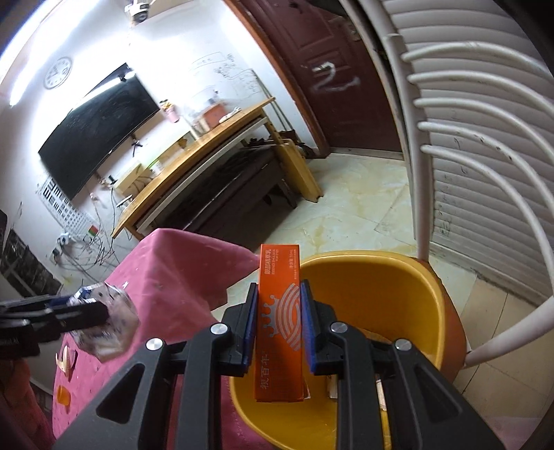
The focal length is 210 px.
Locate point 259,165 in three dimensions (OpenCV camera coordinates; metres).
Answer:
(-0.112, -0.415, 1.202)

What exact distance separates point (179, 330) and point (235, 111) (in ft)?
5.045

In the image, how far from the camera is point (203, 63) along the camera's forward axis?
1.248m

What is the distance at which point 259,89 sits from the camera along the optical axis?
1.604 metres

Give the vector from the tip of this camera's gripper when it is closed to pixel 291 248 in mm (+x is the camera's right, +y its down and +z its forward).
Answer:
(7, -29, 1)

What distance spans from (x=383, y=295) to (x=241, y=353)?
0.231 meters

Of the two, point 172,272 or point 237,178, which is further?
point 237,178

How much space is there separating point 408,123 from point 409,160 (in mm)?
379

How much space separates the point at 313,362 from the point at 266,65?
196.8 cm

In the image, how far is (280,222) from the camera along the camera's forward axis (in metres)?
1.486

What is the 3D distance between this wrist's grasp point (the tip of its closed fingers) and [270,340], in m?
0.036

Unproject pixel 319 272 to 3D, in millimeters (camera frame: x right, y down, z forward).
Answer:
(53, 48, 267)

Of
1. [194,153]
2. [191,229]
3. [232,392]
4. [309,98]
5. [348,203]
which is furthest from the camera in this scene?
[309,98]

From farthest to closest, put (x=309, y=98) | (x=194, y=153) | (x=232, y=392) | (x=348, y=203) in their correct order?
(x=309, y=98) → (x=348, y=203) → (x=194, y=153) → (x=232, y=392)

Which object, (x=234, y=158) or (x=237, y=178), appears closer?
(x=237, y=178)

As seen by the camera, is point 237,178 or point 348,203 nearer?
point 237,178

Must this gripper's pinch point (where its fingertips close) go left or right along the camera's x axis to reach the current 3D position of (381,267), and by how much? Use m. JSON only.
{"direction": "right", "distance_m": 0.112}

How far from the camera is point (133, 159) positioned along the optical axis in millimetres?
1248

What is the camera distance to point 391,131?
3.823ft

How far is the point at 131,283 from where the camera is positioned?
235 millimetres

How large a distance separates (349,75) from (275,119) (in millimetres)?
892

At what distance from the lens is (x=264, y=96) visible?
5.439 feet

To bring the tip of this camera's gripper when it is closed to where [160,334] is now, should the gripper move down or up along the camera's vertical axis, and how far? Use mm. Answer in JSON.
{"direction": "down", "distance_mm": 72}

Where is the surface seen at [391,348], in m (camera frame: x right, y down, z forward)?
(0.044, 0.044, 0.066)

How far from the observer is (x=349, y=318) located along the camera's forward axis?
0.324 meters

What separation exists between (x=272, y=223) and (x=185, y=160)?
786 millimetres

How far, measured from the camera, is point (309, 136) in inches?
69.64
